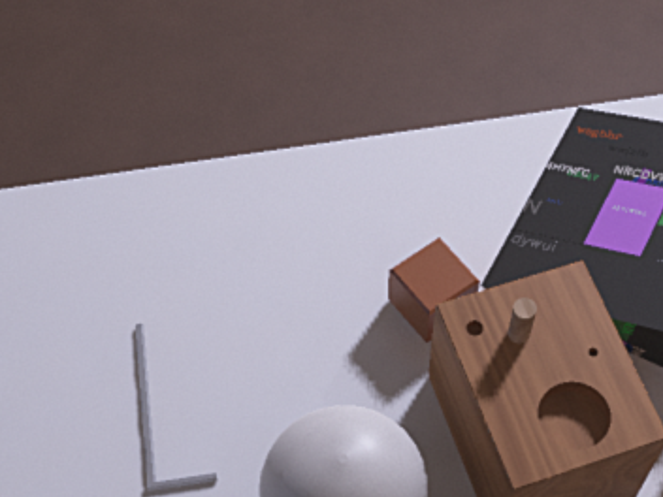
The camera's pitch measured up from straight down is 31°.
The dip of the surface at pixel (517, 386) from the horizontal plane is 0°.
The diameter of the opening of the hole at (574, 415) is 28 millimetres.
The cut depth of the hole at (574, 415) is 9 millimetres.
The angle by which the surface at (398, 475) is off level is 41°.
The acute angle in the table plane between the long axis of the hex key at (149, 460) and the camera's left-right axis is 82°.
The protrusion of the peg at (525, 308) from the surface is 21 millimetres.
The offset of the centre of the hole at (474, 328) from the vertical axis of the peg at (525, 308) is 18 millimetres.
